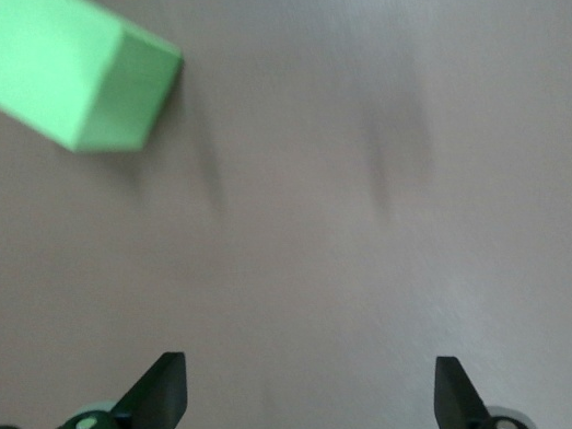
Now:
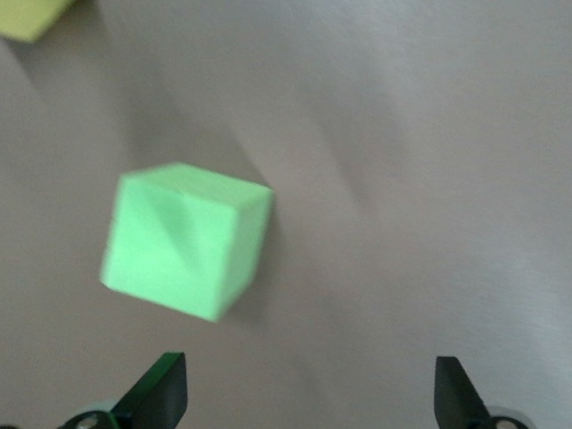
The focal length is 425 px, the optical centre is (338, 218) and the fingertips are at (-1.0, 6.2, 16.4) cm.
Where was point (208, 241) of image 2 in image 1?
[85, 56]
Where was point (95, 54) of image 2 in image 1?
out of view
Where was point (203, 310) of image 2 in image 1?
[64, 132]
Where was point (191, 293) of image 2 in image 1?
[55, 112]
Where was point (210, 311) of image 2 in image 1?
[71, 135]
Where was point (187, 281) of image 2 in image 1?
[53, 97]
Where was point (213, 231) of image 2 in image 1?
[93, 46]
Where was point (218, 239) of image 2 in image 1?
[96, 56]
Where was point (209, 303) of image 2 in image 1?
[72, 127]
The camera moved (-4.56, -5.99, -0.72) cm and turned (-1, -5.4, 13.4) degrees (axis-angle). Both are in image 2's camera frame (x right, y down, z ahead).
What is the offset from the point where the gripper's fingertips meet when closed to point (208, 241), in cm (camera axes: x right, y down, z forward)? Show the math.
In image 1: (85, 56)
Lens distortion: small
Corrected for the turn = (85, 56) rotated by (1, 5.4, -13.4) degrees = (106, 112)
Shift in y = 112 − 241 = -129 px
Pixels from centre = 112 − 218 = -106 px
Depth = (focal length × move down − pixels from centre × move ahead) ÷ shift = (425 × (-5.99) − (-106) × (-0.72)) ÷ (-129) = (-2545.75 − 76.32) ÷ (-129) = -2622.07 ÷ (-129) = 20.3 cm
Right of the camera = (x − centre x) × depth ÷ focal length = (208 − 338) × 20.3 ÷ 425 = -6.2 cm
Down from the camera = (y − centre y) × depth ÷ focal length = (241 − 218) × 20.3 ÷ 425 = 1.1 cm
From the fingertips = (right, down, depth) − fingertips = (-6.2, 1.1, 20.3) − (-1.0, 6.2, 16.4) = (-5.2, -5.1, 3.9) cm
Between the fingers? no
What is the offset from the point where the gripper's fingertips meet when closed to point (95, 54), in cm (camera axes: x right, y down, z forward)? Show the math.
In image 1: out of view, so can't triangulate
Depth by eye ≈ 25.2 cm
Right of the camera = (x − centre x) × depth ÷ focal length = (95 − 338) × 25.2 ÷ 425 = -14.4 cm
Down from the camera = (y − centre y) × depth ÷ focal length = (54 − 218) × 25.2 ÷ 425 = -9.7 cm
From the fingertips = (right, down, depth) − fingertips = (-14.4, -9.7, 25.2) − (-1.0, 6.2, 16.4) = (-13.4, -15.9, 8.8) cm
Between the fingers? no
